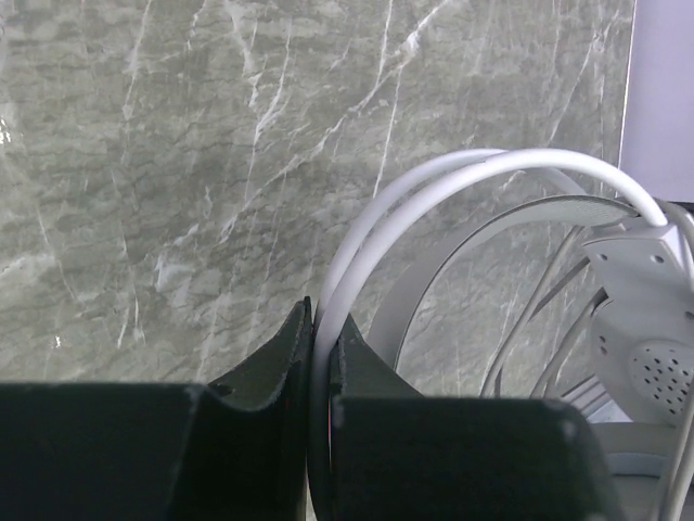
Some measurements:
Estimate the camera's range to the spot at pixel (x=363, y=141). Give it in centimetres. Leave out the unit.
32.7

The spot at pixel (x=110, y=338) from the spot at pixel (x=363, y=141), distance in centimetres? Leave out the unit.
22.1

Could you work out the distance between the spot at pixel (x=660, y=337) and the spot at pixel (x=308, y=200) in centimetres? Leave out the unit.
22.5

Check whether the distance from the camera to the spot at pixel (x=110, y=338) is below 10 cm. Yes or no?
No.

